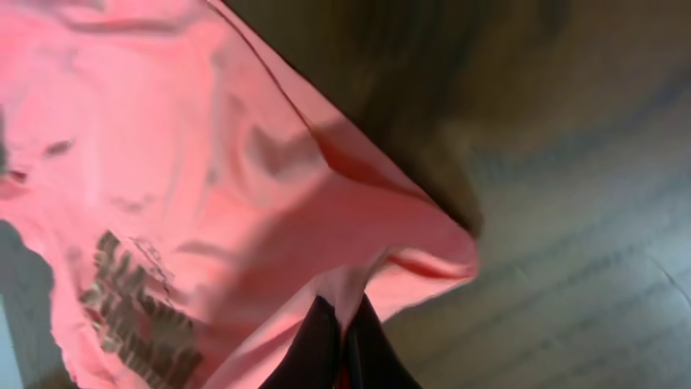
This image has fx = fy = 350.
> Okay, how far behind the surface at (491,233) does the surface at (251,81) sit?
34 millimetres
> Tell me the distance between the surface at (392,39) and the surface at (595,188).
92 millimetres
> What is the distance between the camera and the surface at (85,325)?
449 millimetres
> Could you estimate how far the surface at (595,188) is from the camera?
120 millimetres
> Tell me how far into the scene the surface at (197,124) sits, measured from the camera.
208 millimetres
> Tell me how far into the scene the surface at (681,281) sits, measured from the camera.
117 millimetres
